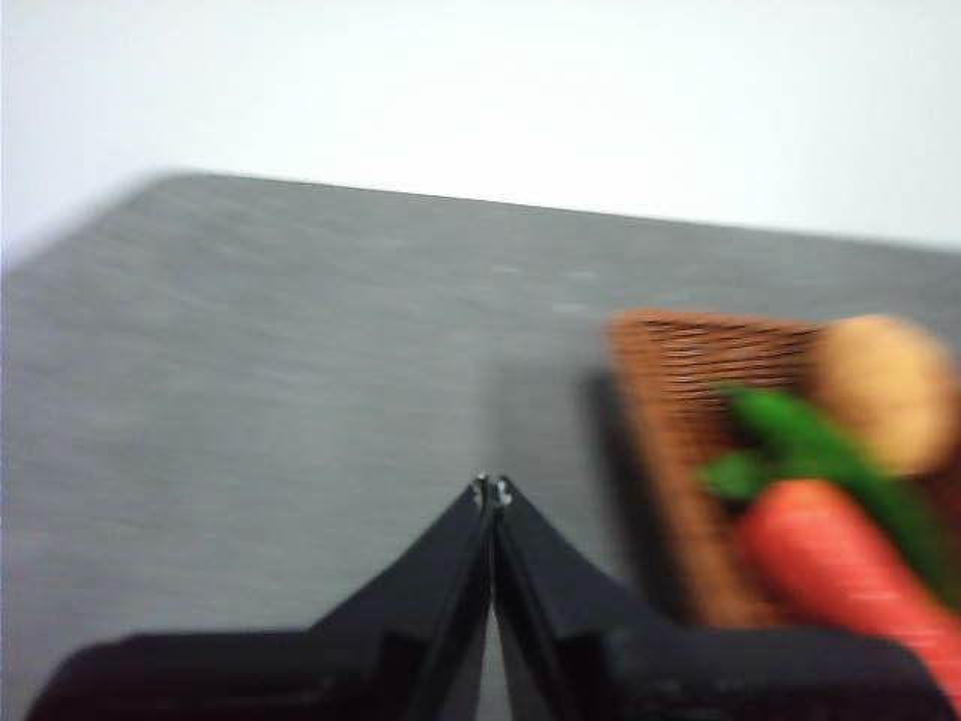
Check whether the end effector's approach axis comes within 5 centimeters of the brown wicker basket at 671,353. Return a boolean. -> False
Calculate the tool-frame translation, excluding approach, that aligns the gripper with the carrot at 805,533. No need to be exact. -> Right by 5 inches, down by 4 inches
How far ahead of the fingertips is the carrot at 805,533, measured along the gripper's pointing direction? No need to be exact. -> 5 inches
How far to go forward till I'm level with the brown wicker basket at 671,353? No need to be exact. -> 11 inches
